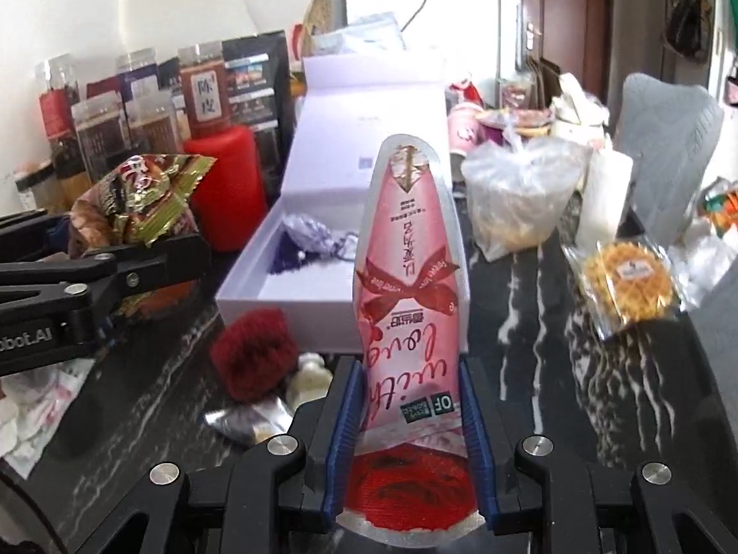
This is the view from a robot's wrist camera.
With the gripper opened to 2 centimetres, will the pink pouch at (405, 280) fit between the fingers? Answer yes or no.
no
